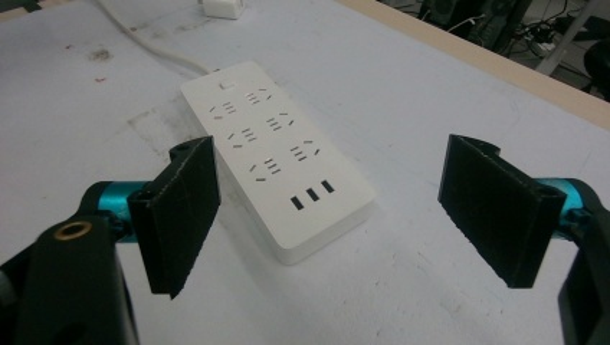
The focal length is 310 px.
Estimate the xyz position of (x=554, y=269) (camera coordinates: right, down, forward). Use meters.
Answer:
(0.188, 0.072, 0.232)

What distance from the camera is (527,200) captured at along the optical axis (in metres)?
0.07

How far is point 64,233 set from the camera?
0.07 metres

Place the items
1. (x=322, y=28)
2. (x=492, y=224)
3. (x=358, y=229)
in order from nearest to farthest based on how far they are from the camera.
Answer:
(x=492, y=224) < (x=358, y=229) < (x=322, y=28)

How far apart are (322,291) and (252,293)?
4.9 centimetres

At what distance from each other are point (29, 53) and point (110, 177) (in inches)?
10.29

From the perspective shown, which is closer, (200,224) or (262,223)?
(200,224)

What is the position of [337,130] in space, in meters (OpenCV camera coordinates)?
(0.034, -0.044, 0.318)

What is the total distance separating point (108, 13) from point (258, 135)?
0.37m

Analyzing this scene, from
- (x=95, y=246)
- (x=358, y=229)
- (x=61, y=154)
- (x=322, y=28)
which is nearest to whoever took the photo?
(x=95, y=246)

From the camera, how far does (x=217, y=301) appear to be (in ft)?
0.70

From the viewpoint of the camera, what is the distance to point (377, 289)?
0.729 feet

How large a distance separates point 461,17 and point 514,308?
1.77 metres

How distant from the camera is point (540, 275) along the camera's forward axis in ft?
0.76

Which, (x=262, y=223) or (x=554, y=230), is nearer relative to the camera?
(x=554, y=230)

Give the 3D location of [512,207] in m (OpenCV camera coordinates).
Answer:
(0.054, 0.009, 0.080)

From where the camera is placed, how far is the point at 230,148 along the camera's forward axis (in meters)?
0.26

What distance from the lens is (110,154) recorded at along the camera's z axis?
0.965 feet

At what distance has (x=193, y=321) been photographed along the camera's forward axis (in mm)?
205

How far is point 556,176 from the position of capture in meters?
0.28

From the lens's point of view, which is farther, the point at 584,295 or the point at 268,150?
the point at 268,150

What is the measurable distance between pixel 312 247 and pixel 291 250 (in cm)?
2.2

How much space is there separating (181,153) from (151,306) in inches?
6.39
